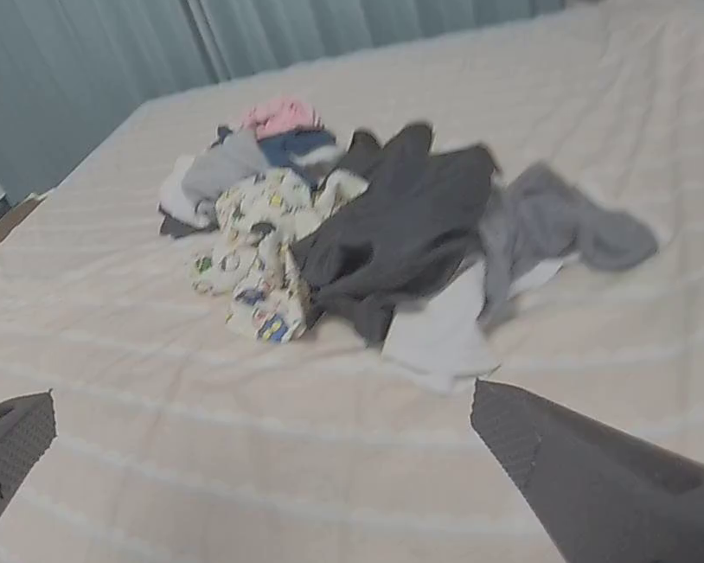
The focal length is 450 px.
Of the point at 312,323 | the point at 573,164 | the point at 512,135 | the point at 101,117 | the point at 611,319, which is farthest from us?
the point at 101,117

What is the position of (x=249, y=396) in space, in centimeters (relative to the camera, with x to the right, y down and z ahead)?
(-10.7, 12.8, 48.6)

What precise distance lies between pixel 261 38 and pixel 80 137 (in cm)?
110.8

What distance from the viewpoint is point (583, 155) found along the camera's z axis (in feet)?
2.144

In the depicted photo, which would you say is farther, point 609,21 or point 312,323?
point 609,21

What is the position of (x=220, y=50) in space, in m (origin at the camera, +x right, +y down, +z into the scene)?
(-0.498, -0.896, 1.542)

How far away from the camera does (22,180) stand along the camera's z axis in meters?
2.042

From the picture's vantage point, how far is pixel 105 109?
1.760m

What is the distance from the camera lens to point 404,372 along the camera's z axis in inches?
18.68

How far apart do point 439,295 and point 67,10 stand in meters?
1.943

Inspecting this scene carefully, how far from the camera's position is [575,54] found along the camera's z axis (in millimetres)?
913

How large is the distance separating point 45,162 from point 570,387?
2.497 metres

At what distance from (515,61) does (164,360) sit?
0.980 metres

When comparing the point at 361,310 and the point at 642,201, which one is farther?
the point at 642,201

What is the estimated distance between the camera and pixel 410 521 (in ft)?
1.204

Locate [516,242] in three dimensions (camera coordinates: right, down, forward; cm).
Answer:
(19.0, -3.9, 51.6)

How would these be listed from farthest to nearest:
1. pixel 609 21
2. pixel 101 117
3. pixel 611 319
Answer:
pixel 101 117 → pixel 609 21 → pixel 611 319

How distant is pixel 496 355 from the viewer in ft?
1.517

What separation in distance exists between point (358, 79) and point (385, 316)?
2.850 feet

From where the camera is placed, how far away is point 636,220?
0.502 metres

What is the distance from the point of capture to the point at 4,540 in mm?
374

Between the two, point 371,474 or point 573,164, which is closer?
point 371,474

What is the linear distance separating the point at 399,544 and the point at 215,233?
54.5 centimetres
